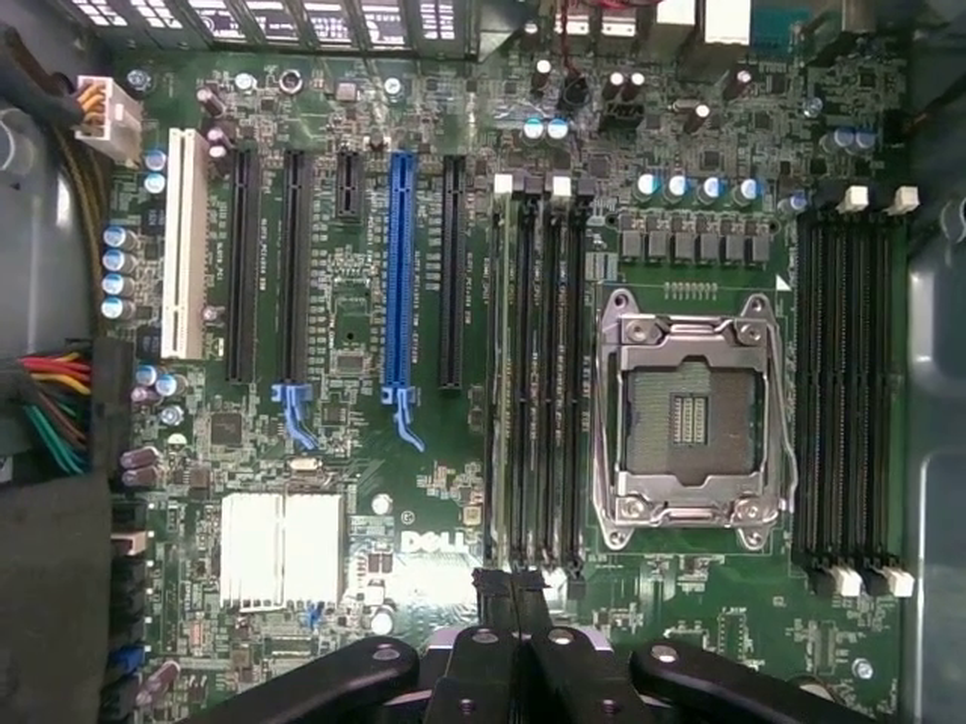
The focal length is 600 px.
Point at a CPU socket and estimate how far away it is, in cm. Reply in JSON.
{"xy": [692, 445], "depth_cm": 23.5}
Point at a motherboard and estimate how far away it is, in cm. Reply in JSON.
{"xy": [521, 308], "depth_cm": 23.5}
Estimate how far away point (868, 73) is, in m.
0.24
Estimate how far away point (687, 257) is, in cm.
23.3
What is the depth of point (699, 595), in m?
0.24
